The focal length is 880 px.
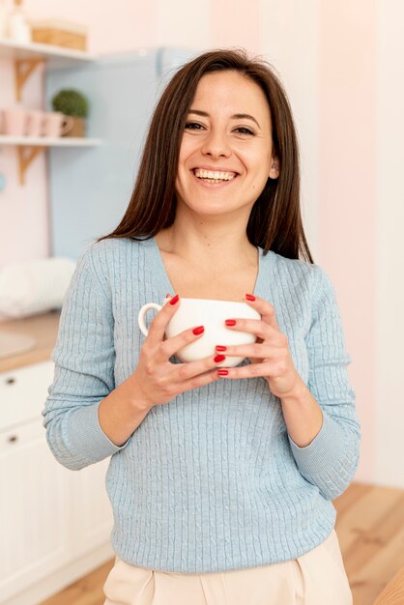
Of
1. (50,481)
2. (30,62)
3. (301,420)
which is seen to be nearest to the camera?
(301,420)

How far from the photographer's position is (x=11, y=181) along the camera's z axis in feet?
10.5

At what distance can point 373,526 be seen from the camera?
317 centimetres

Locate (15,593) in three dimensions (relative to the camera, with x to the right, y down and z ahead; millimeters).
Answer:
(-514, 805, 2422)

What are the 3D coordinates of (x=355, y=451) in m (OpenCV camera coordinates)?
(0.20, 0.19, 1.13)

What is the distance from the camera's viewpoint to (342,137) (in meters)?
3.57

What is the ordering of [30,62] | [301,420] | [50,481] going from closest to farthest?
[301,420]
[50,481]
[30,62]

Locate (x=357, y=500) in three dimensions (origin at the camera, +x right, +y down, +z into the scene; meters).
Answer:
(0.61, 0.78, 3.45)

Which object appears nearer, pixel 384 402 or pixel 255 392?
pixel 255 392

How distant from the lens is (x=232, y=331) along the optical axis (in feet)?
3.10

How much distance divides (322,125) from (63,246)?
117 centimetres

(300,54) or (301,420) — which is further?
(300,54)

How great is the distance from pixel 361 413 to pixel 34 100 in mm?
1819

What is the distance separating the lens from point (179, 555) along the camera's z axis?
1.08 metres

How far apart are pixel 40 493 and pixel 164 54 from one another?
60.5 inches

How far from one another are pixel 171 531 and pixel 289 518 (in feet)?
0.48

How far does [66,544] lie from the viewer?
259 centimetres

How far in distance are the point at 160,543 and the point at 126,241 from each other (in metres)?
0.39

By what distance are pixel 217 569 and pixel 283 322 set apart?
12.6 inches

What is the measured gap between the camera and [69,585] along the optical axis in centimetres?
267

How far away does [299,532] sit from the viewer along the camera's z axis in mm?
1098

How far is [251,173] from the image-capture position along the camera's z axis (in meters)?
1.13

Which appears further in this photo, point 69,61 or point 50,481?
point 69,61
